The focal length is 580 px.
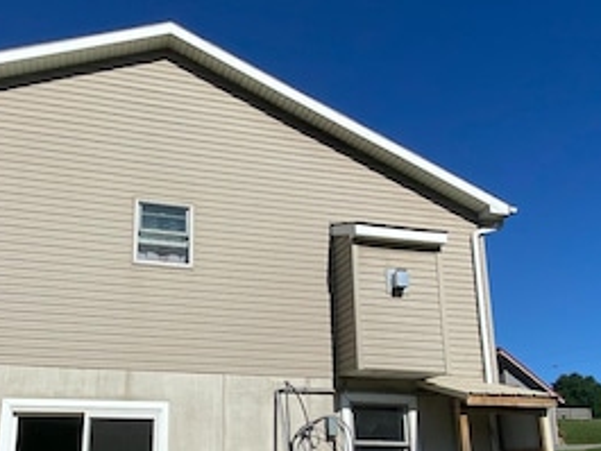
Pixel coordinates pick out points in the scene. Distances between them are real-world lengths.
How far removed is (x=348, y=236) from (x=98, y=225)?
12.2 ft

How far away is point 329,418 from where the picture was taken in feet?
26.4

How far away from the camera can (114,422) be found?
24.3 feet

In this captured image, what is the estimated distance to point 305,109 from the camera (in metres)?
9.93

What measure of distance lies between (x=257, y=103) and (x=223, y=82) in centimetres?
63

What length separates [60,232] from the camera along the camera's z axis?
781 cm

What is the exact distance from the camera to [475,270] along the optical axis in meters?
10.1

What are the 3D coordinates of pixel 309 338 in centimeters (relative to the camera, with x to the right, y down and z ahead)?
(11, 173, 856)

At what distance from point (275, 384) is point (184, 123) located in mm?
4243

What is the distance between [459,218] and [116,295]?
597 cm

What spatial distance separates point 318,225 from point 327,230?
160 mm

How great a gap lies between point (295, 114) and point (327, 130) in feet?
1.91

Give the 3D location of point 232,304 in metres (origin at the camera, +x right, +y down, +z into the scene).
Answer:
(-1.02, 1.19, 8.32)

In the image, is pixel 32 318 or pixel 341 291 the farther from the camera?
pixel 341 291

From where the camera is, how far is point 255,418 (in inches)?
306

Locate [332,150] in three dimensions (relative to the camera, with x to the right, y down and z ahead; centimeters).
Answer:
(44, -112, 1010)

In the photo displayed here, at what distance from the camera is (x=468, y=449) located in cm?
787

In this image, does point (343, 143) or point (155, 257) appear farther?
point (343, 143)

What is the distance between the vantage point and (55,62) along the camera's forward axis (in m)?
8.75

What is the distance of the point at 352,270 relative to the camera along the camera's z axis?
8.76 meters

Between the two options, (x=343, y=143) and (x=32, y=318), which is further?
(x=343, y=143)
